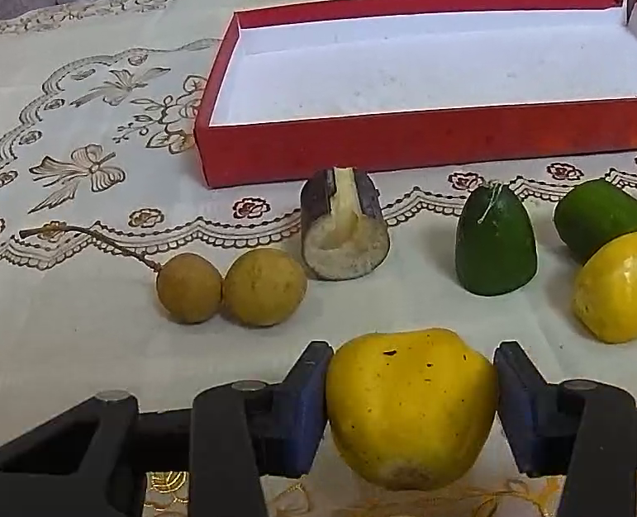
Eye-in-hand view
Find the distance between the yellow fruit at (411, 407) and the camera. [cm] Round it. 13 cm
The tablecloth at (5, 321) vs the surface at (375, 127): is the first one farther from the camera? no
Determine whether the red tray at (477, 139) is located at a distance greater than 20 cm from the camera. yes
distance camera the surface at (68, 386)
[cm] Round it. 22 cm
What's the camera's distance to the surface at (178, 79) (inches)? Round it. 17 in
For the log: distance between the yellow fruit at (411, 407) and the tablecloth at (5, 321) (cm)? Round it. 20 cm
